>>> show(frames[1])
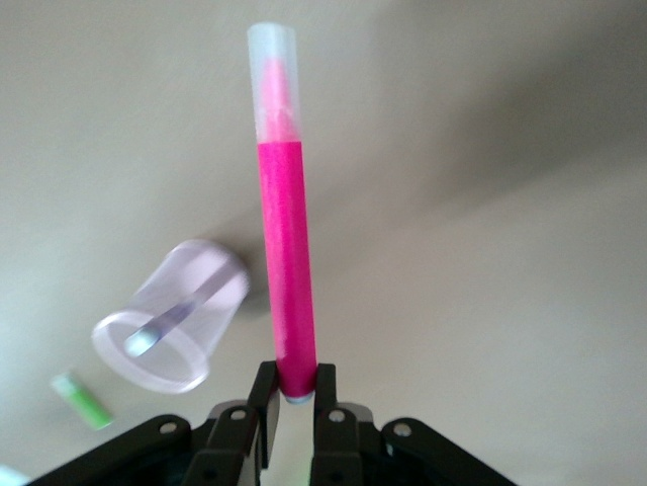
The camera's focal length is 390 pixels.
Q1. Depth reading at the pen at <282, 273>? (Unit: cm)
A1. Roughly 13.5 centimeters

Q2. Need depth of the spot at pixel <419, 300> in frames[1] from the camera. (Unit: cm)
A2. Roughly 33.4 centimeters

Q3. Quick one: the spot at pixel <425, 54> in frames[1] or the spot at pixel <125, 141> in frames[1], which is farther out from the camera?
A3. The spot at pixel <125, 141> in frames[1]

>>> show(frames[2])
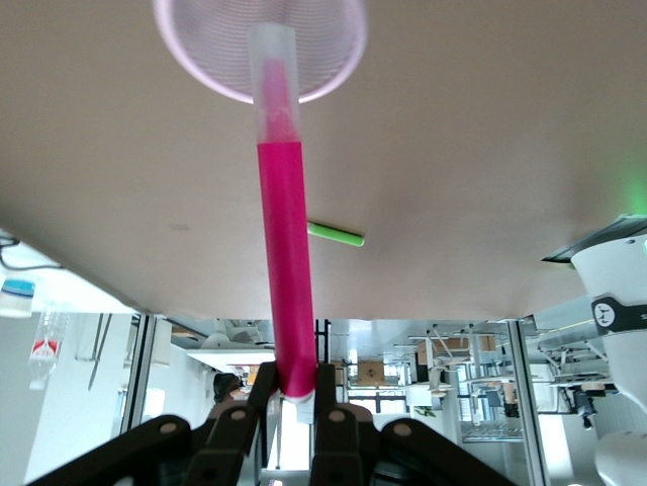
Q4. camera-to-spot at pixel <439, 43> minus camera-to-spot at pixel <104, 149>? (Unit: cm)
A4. Roughly -12.4 centimeters

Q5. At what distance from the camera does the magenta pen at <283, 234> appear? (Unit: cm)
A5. Roughly 13.6 centimeters

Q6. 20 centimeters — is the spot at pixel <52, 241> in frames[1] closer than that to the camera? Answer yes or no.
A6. No

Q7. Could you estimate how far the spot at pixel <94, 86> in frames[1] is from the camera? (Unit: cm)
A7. Roughly 28.6 centimeters

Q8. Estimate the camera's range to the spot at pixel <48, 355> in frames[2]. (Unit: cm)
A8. Roughly 102.9 centimeters

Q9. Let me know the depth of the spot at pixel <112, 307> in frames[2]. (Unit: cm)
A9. Roughly 112.0 centimeters

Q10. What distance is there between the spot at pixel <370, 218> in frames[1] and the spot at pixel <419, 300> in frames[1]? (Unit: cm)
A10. Roughly 8.9 centimeters

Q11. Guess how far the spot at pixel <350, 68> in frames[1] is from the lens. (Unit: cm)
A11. Roughly 23.7 centimeters

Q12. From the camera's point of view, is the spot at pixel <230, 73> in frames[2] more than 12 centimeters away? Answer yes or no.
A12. Yes

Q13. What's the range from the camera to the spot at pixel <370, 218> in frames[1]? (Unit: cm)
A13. Roughly 29.7 centimeters

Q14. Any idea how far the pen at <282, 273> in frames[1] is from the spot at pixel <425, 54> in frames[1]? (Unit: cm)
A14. Roughly 16.5 centimeters

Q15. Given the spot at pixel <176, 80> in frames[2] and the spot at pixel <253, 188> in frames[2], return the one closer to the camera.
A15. The spot at pixel <176, 80> in frames[2]

